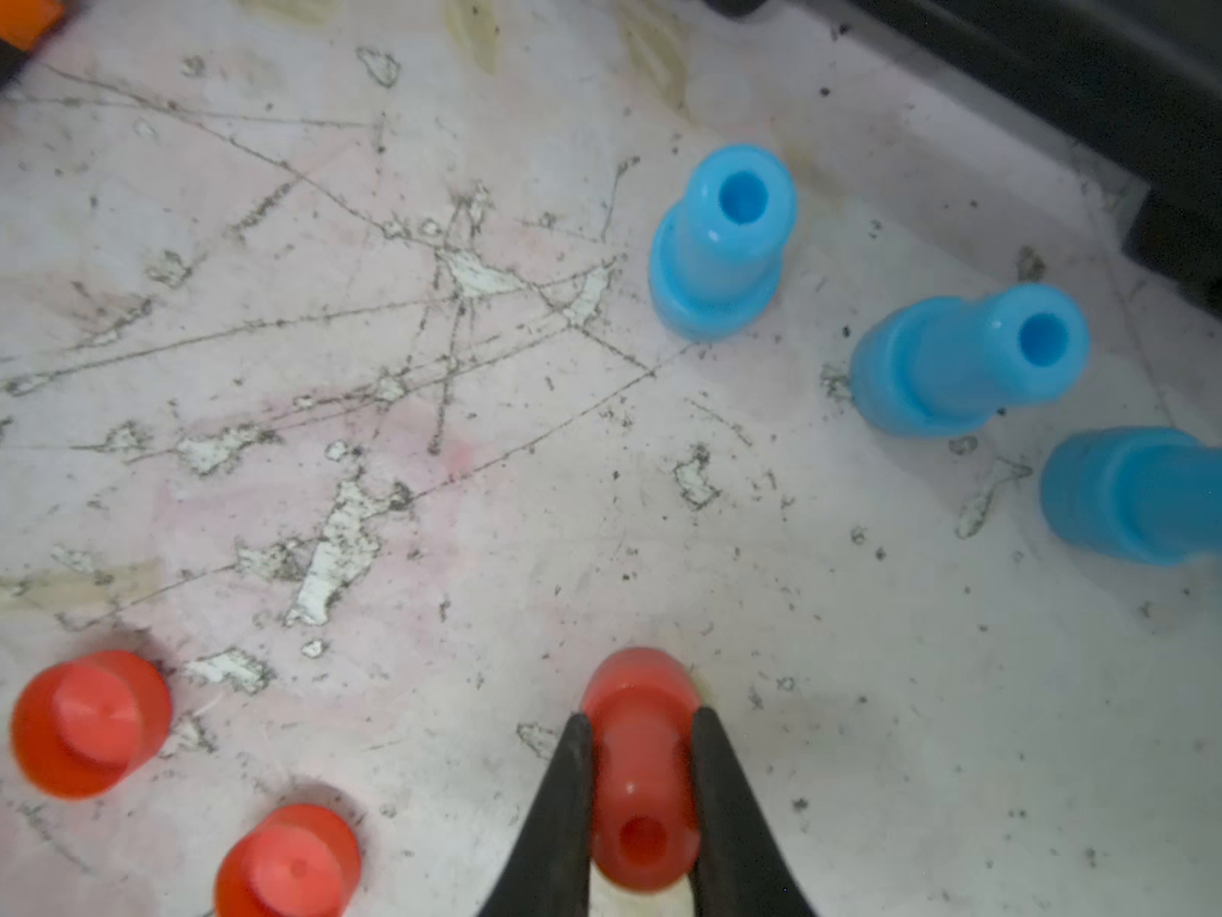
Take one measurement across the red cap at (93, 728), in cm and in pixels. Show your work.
Real span ≈ 2.6 cm
Endpoints: (71, 661), (112, 786)
Span in pixels = √((112 − 71)² + (786 − 661)²) = 132 px
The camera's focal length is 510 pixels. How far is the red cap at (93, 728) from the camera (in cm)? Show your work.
Distance = focal length × real span ÷ span in pixels = 510 × 2.6 ÷ 132 = 10.0 cm
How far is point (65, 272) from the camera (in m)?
0.113
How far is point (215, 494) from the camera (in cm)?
11.3
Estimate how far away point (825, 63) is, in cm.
11.6
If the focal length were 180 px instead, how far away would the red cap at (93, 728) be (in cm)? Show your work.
Distance = focal length × real span ÷ span in pixels = 180 × 2.6 ÷ 132 = 3.5 cm
